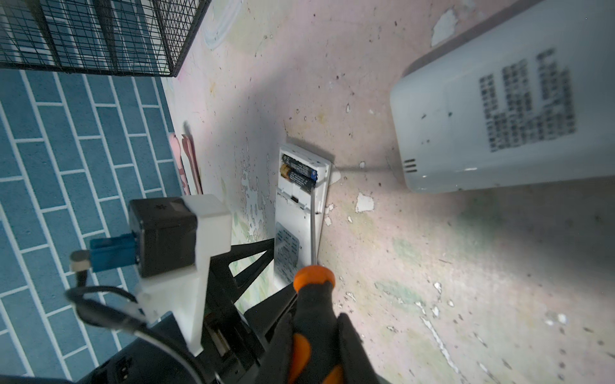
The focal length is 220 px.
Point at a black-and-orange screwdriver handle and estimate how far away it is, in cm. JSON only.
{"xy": [315, 362], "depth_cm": 6.6}
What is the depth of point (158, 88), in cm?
54.1
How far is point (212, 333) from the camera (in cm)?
14.5
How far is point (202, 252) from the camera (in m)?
0.126
